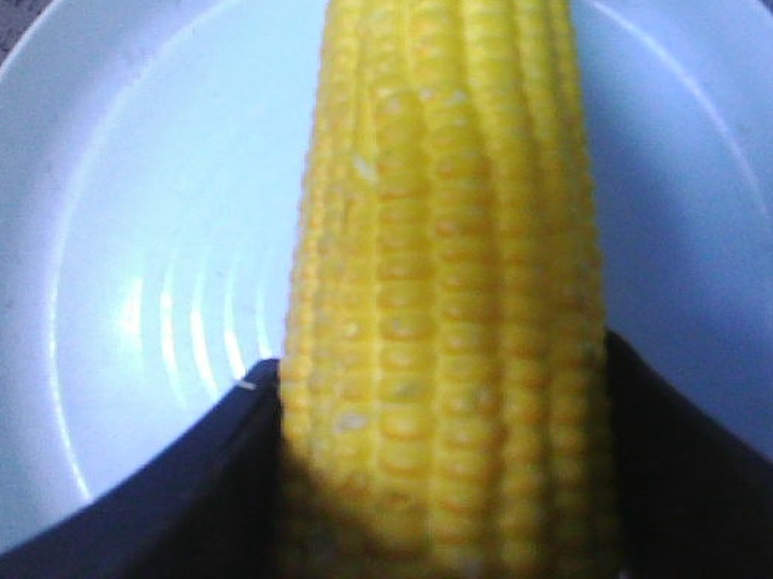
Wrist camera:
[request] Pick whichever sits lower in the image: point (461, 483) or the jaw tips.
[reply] Point (461, 483).
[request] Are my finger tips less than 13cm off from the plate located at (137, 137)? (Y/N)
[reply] Y.
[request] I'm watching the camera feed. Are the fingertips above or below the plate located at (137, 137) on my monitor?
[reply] Below.
